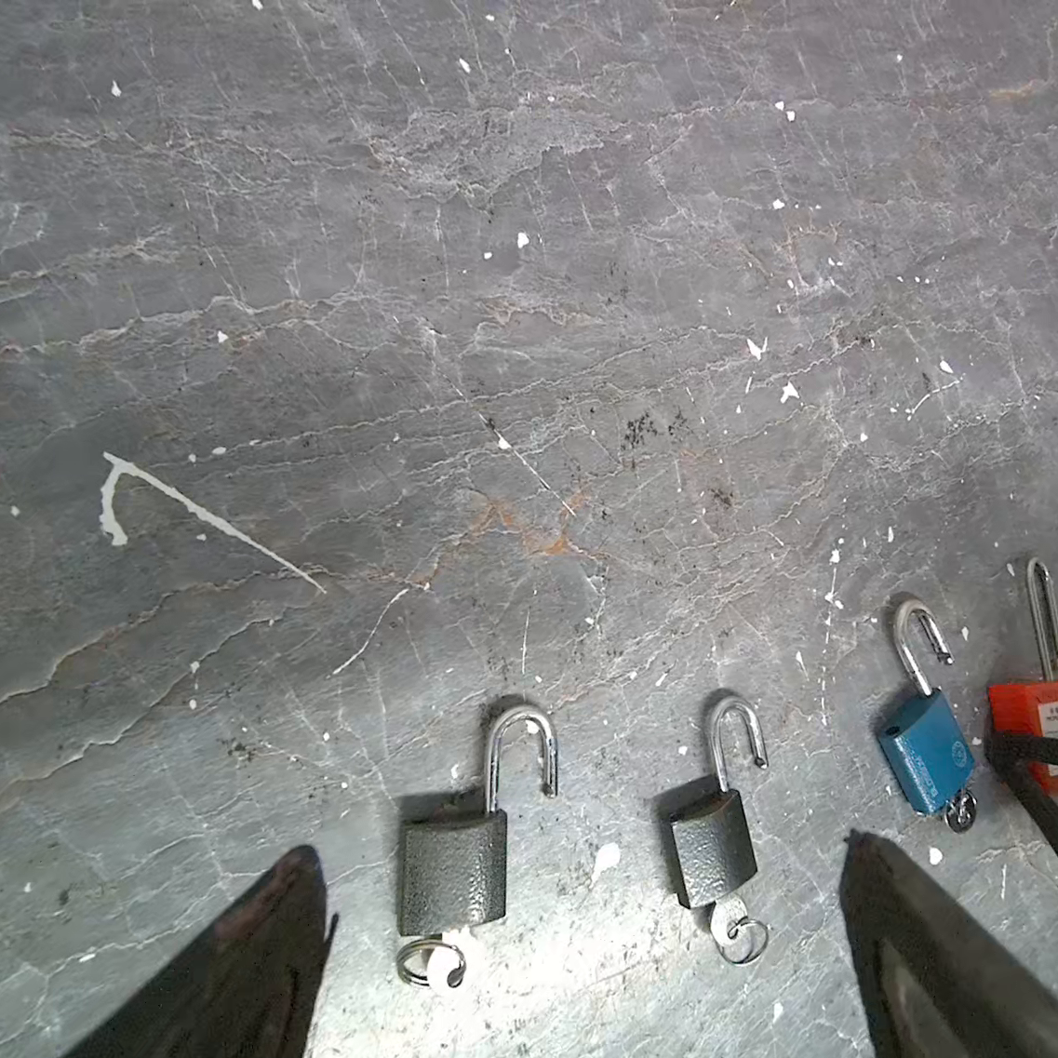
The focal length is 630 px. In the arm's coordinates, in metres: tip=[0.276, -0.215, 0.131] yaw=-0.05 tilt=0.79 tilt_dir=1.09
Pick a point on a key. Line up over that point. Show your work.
Key: pixel (430, 966)
Spot straight below the gripper: (443, 786)
Error right in the image ~ -0.002 m
Error up in the image ~ -0.047 m
Image right, in the arm's axes = (cos(yaw), sin(yaw)) = (cos(-0.05), sin(-0.05)) = (0.999, -0.050)
Image up, in the arm's axes = (-sin(yaw), cos(yaw)) = (0.050, 0.999)
Move = error right * image right + error up * image up = -0.002 * (0.999, -0.050) + (-0.047) * (0.050, 0.999) = (-0.004, -0.047) m
New position = tip + move = (0.276, -0.215) + (-0.004, -0.047) = (0.272, -0.262) m
Length of the move = sqrt((-0.004)**2 + (-0.047)**2) = 0.047 m
Lined up before moving (within 0.02 m)? 0.047 >= 0.02, so no
